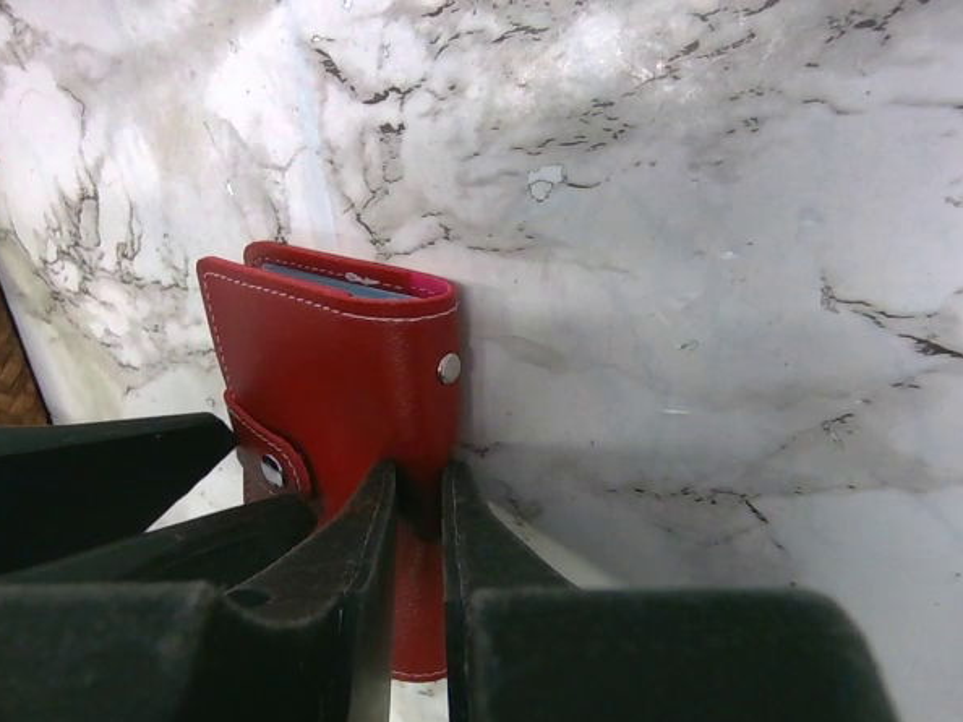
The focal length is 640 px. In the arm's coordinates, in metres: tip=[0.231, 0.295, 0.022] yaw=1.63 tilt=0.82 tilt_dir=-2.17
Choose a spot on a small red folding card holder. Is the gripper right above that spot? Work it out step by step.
Small red folding card holder: pixel (341, 377)
Going straight down, the gripper lands at: (450, 462)
Gap right in the picture: about -0.013 m
Gap up in the picture: about 0.026 m
Picture right, in the arm's axes = (cos(yaw), sin(yaw)) = (cos(1.63), sin(1.63)) = (-0.059, 0.998)
Picture up, in the arm's axes = (-sin(yaw), cos(yaw)) = (-0.998, -0.059)
Move = gap right * picture right + gap up * picture up = -0.013 * (-0.059, 0.998) + 0.026 * (-0.998, -0.059) = (-0.025, -0.015) m
Target = tip + move = (0.231, 0.295) + (-0.025, -0.015) = (0.206, 0.280) m
Distance to move = sqrt((-0.025)^2 + (-0.015)^2) = 0.029 m
Lined up (within 0.02 m)? 0.029 >= 0.02, so no
